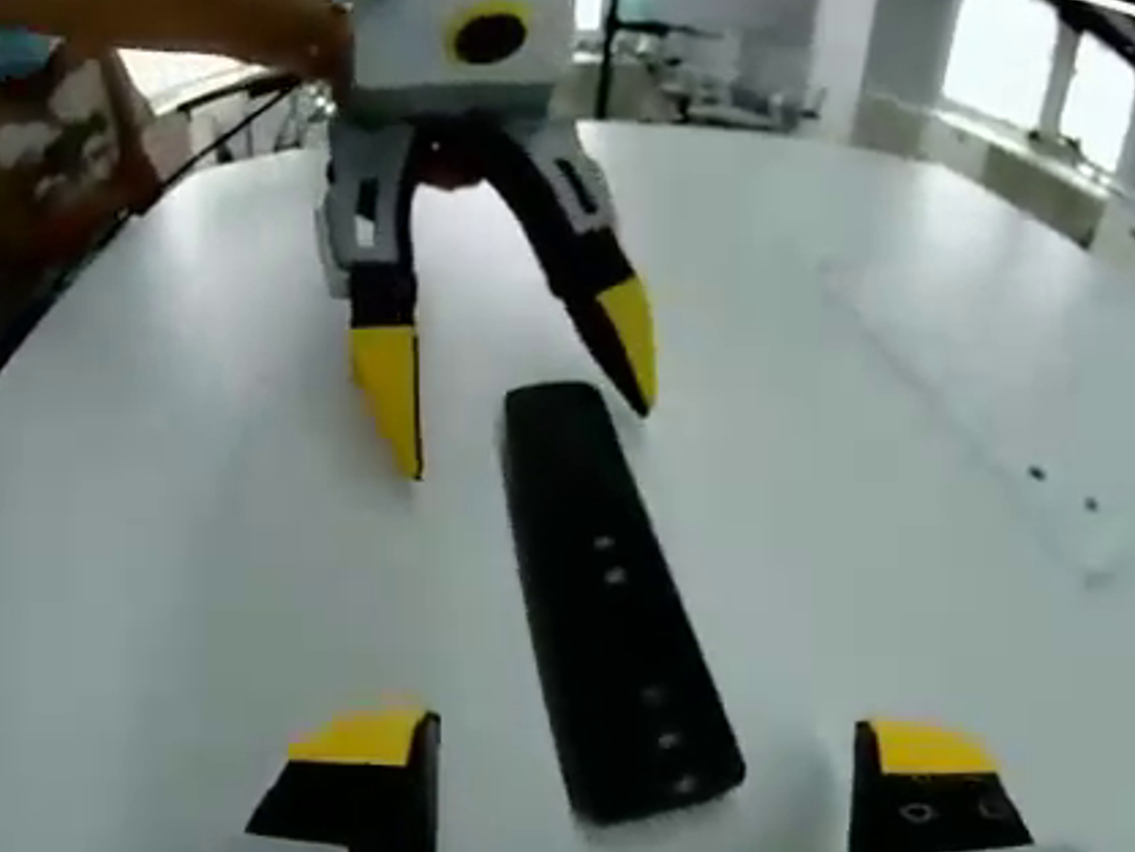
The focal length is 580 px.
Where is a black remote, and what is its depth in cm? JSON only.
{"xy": [646, 741], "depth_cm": 12.0}
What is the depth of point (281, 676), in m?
0.128
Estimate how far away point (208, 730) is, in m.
0.110
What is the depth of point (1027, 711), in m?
0.137
